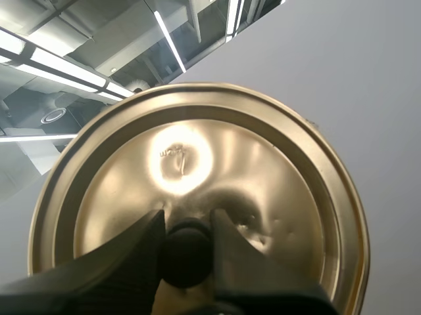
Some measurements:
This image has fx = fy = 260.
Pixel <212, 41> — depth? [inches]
117.1
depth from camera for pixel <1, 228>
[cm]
38.6
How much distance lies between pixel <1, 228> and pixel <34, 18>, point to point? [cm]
191.7
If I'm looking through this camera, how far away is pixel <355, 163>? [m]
0.371
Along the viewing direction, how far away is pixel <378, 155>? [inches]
14.5
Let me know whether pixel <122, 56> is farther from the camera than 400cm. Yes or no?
no
